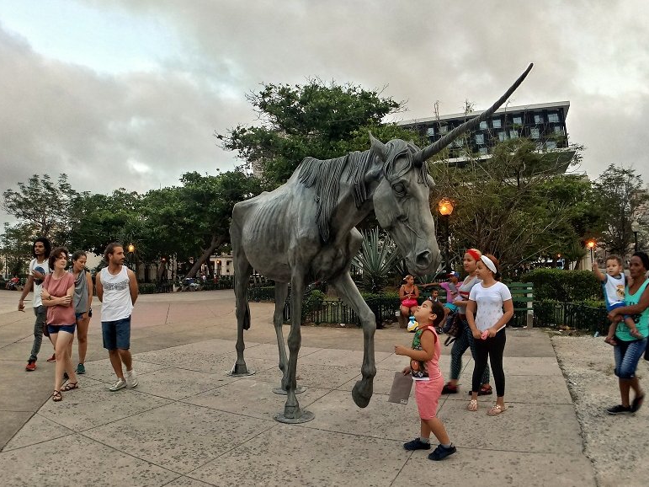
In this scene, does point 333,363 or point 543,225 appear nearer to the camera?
point 333,363

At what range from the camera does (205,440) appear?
3657 millimetres

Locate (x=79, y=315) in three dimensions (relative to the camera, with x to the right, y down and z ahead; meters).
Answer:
(-3.46, 1.02, 6.24)

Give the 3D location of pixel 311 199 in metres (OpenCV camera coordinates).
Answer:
(-0.12, -0.44, 4.37)

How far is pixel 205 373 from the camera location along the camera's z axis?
6028 mm

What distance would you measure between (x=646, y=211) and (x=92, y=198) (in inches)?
1990

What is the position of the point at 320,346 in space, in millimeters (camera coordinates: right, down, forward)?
(-79, 1950, 8329)

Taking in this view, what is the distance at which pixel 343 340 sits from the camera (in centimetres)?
906

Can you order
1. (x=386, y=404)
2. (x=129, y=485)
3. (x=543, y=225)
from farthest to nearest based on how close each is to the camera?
(x=543, y=225), (x=386, y=404), (x=129, y=485)

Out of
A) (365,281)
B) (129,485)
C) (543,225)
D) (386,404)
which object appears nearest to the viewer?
(129,485)

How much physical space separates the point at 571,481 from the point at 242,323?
421 cm

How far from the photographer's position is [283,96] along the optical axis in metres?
24.0

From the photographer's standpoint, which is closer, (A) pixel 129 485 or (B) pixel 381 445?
(A) pixel 129 485

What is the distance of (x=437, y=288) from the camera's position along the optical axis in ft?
38.1

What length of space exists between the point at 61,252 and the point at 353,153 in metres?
3.91

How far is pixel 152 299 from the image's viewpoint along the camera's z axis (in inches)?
883

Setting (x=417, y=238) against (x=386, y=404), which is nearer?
(x=417, y=238)

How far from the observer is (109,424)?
159 inches

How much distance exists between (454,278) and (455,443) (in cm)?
514

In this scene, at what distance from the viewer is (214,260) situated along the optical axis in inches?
3150

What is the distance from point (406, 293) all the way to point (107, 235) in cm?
3257

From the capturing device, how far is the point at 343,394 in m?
4.94

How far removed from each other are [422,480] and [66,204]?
40.1 metres
